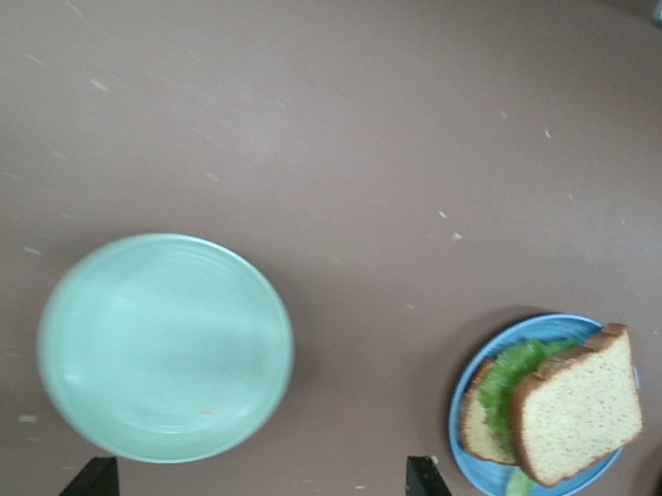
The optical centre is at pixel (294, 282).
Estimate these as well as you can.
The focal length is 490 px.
### What is the camera-relative position of the bread slice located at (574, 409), in meters, with the axes x right, y down, z forward?
(0.242, 0.110, 0.419)

